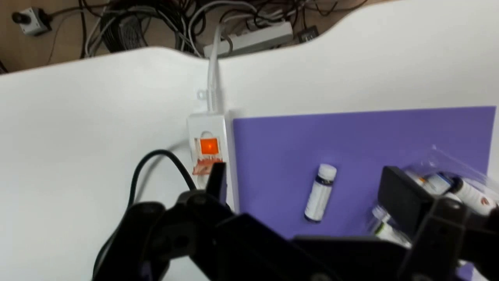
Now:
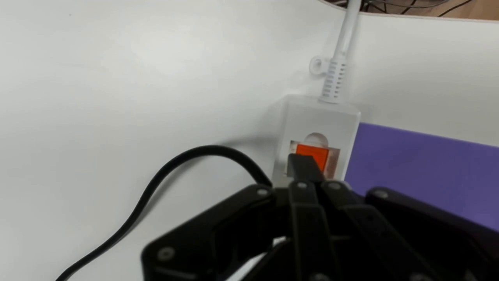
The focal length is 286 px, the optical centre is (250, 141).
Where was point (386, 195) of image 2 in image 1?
on the gripper
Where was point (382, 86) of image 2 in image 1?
[244, 95]
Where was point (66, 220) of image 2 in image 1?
[92, 216]
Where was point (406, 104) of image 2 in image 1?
[260, 102]
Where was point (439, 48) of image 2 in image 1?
[266, 68]
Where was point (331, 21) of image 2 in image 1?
[204, 68]
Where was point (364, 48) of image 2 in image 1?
[227, 77]
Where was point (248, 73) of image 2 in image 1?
[170, 106]
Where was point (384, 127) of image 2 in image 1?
[253, 117]
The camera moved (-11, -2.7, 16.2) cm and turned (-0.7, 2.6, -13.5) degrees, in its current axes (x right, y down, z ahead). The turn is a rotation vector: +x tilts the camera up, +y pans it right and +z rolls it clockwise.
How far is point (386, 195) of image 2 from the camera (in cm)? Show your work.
In image 1: it moves with the camera, so can't triangulate
Depth ≈ 11.8 cm
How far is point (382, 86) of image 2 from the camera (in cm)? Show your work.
In image 1: (244, 95)
Lens distortion: small
Without the rotation = (244, 95) rotated by (0.7, -2.6, 13.5) degrees = (242, 90)
Shift in x = 242 − 382 = -140 px
Pixels from centre = 242 − 250 = -8 px
Depth = (focal length × move right − pixels from centre × move ahead) / shift = (286 × (-11) − (-8) × 16.2) / (-140) = (-3146 − (-129.6)) / (-140) = -3016.4 / (-140) = 21.5 cm
